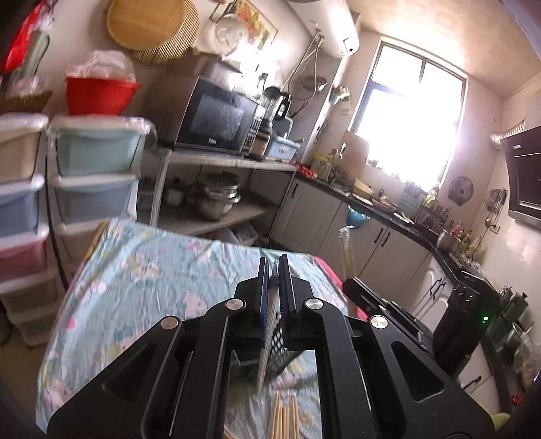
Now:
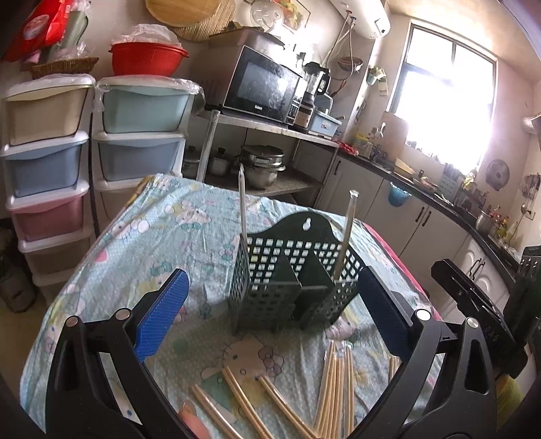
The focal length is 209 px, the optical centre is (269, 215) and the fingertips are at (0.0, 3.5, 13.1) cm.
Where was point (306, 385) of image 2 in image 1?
[256, 429]
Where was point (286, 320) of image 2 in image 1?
[235, 375]
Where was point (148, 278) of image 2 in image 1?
[113, 342]
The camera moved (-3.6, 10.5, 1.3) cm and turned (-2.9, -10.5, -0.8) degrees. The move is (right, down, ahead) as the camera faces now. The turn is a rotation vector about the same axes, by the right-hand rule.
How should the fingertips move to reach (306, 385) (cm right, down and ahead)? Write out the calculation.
In image 1: (256, 429)
Lens distortion: too large to triangulate
Depth ≈ 19.8 cm
Right of the camera ≈ 4.7 cm
Down from the camera ≈ 21.8 cm
Offset = (right, down, depth) − fingertips = (4.7, 21.8, 19.8) − (0.0, 3.5, 13.1) = (4.7, 18.3, 6.7) cm
Between the fingers? no
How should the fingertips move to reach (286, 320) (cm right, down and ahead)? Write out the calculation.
In image 1: (235, 375)
Lens distortion: too large to triangulate
Depth ≈ 26.7 cm
Right of the camera ≈ 2.4 cm
Down from the camera ≈ 14.7 cm
Offset = (right, down, depth) − fingertips = (2.4, 14.7, 26.7) − (0.0, 3.5, 13.1) = (2.4, 11.2, 13.6) cm
Between the fingers? no
